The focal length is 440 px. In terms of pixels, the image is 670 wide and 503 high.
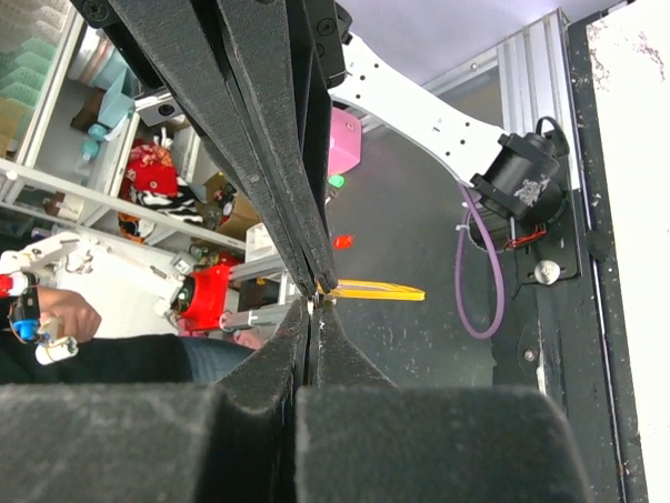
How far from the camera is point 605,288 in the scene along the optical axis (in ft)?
1.580

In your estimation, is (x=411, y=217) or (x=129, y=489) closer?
(x=129, y=489)

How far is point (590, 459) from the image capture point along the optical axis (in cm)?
44.2

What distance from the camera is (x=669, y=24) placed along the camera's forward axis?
0.504 metres

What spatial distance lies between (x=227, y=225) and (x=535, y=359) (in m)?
1.863

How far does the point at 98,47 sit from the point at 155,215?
76.9 centimetres

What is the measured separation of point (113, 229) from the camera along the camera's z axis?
7.002ft

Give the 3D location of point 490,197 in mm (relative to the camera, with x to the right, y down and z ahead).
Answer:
(162, -57, 455)

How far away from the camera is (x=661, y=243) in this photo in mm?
449

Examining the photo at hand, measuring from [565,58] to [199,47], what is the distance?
2.086 feet

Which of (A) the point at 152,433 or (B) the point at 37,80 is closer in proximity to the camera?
(A) the point at 152,433

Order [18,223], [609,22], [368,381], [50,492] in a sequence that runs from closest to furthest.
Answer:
[50,492]
[368,381]
[609,22]
[18,223]

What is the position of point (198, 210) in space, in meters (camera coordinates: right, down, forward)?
(-0.676, -0.204, 2.153)

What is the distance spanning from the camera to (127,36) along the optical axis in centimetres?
13.4

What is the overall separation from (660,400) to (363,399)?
507 mm

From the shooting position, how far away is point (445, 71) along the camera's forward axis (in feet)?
2.457

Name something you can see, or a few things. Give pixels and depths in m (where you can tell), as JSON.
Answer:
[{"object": "flat yellow-orange key", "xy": [385, 291], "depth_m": 0.152}, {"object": "keyring", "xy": [317, 299]}]

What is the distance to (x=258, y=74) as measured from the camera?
0.108m
